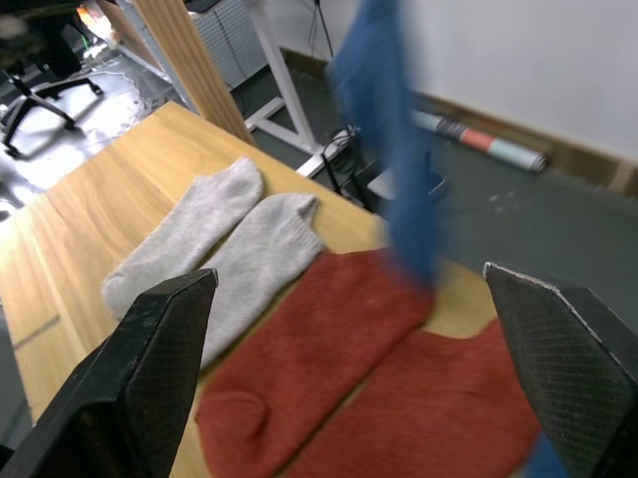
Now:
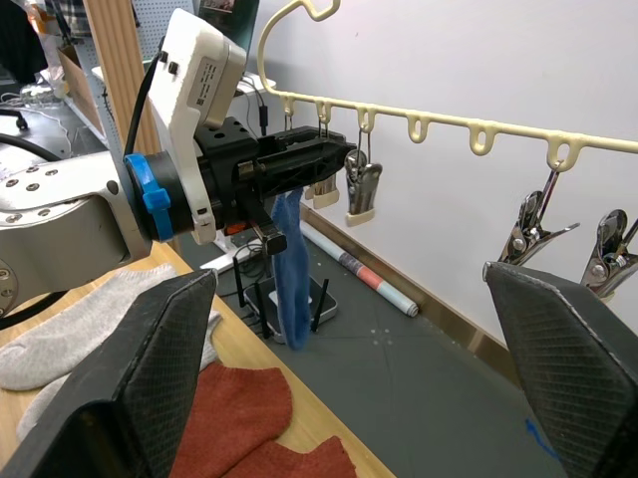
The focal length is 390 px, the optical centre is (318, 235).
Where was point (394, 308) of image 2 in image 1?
[514, 168]
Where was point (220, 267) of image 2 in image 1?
[310, 171]
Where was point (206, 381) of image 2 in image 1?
[320, 275]
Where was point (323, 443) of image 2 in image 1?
[490, 323]
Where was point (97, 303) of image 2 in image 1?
[181, 218]
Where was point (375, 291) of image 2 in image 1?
[487, 155]
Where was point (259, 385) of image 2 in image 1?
[385, 267]
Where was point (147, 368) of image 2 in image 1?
on the gripper
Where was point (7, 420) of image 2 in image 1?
hidden
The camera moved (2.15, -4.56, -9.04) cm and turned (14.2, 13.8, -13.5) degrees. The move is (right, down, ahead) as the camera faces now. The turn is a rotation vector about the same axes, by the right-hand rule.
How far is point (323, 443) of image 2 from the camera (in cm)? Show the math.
Match in image 1: (490, 323)
Lens distortion: small
With the camera's turn undone = (490, 323) rotated by (-14.2, -13.8, 13.5) degrees = (362, 452)
Disparity in x = 362 - 323 = 39 px
Pixels from centre = 362 - 318 = 44 px
Depth = (focal length × move right - pixels from centre × move ahead) / disparity = (390 × 2.15 - 44 × (-9.04)) / 39 = (838.5 - (-397.76)) / 39 = 1236.26 / 39 = 31.7 cm
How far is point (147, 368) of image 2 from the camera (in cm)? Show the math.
Match in image 1: it moves with the camera, so can't triangulate
Depth by eye ≈ 6.5 cm
